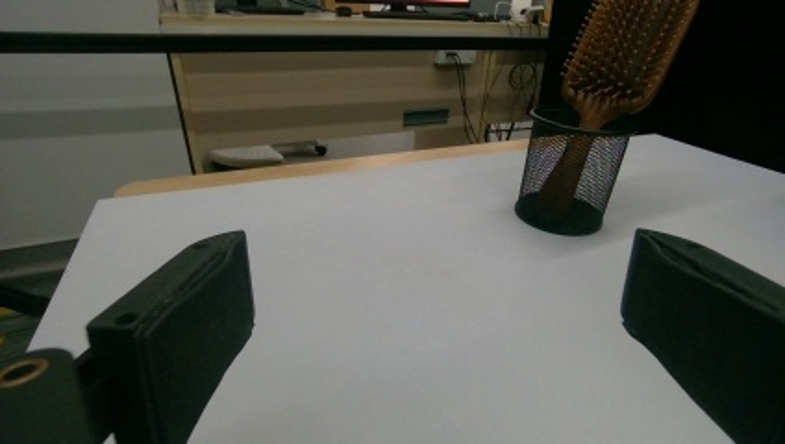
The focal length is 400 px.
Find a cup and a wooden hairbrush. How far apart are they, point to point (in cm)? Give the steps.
Cup: pixel (576, 154), depth ≈ 33.3 cm
Wooden hairbrush: pixel (634, 32), depth ≈ 34.6 cm
Offset across the image ≈ 12.3 cm
Depth offset = 34.6 - 33.3 = 1.3 cm
Distance = sqrt(offset across the image^2 + depth offset^2) = sqrt(12.3^2 + 1.3^2) = 12.4 cm
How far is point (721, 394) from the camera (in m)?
0.070
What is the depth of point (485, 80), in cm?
167.6
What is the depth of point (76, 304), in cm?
26.1
